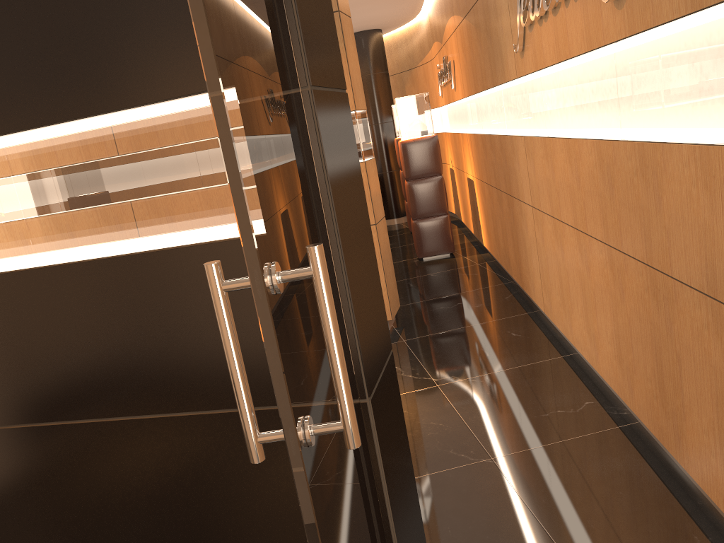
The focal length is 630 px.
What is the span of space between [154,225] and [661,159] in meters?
1.81

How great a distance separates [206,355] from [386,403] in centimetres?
58

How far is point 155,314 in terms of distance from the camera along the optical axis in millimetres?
1877

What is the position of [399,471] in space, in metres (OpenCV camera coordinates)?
(0.12, 0.66, 2.06)

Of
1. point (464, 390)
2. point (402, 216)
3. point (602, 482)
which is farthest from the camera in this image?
point (402, 216)

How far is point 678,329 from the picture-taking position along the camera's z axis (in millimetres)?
2423

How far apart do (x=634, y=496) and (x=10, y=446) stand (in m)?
2.42

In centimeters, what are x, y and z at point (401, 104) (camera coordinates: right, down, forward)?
(47, -198, 747)

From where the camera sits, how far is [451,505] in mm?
2810

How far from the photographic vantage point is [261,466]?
6.34 feet

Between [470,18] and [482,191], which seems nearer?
[470,18]

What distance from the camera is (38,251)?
191cm

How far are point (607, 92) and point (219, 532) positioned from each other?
7.75 feet

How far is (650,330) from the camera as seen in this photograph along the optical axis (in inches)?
107

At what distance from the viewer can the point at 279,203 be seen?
104 centimetres

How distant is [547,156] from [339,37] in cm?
193

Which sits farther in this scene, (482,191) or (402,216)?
(402,216)

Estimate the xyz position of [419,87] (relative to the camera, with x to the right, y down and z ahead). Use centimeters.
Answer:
(100, -320, 1090)

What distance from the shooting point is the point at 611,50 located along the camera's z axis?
2642 millimetres

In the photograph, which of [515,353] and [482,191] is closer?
[515,353]

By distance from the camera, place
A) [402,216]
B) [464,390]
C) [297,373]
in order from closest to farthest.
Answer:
[297,373]
[464,390]
[402,216]

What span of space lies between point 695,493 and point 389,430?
4.89ft

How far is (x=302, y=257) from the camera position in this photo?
1.20m
